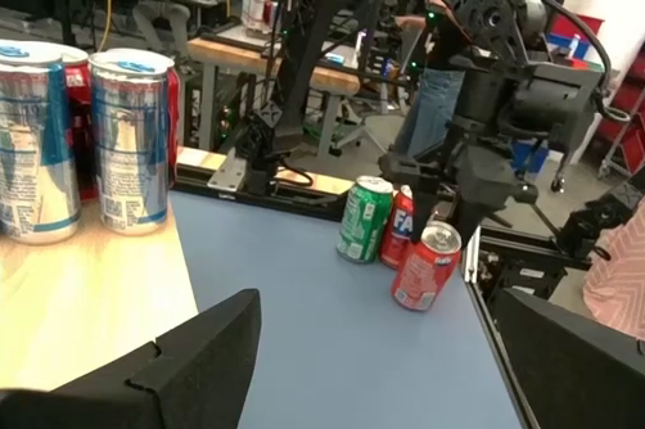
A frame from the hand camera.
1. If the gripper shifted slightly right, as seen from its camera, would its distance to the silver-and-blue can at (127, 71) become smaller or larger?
Larger
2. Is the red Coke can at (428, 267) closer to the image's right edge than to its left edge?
Yes
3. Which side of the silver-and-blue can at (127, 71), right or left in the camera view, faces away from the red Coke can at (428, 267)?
Left
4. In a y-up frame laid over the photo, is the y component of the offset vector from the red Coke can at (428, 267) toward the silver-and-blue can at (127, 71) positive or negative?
Positive
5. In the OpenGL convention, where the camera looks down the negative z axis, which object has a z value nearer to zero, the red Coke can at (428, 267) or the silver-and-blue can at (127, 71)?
The silver-and-blue can
